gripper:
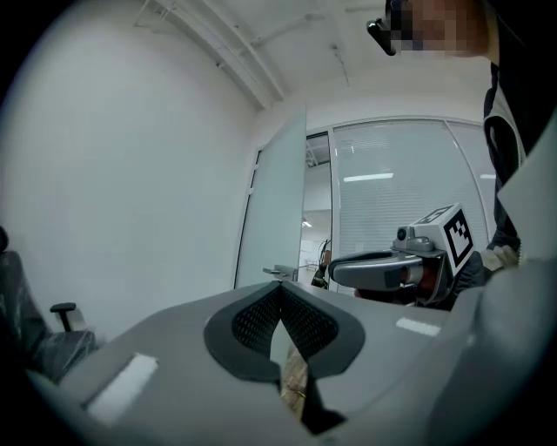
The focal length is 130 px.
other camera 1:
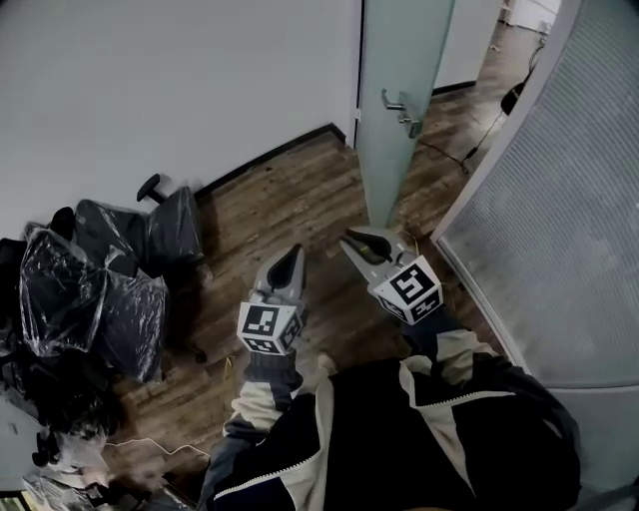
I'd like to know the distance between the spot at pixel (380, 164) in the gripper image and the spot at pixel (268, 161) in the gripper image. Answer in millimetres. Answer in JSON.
{"estimate_mm": 953}

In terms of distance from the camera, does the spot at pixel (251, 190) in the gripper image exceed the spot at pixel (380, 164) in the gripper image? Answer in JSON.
{"estimate": true}

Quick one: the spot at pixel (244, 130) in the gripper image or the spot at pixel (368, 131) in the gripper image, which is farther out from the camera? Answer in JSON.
{"estimate": "spot at pixel (244, 130) in the gripper image"}

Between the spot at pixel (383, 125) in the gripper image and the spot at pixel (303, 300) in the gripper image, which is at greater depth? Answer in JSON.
{"estimate": "spot at pixel (383, 125) in the gripper image"}

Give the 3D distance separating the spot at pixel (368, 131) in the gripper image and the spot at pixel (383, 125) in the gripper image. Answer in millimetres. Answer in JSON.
{"estimate_mm": 162}

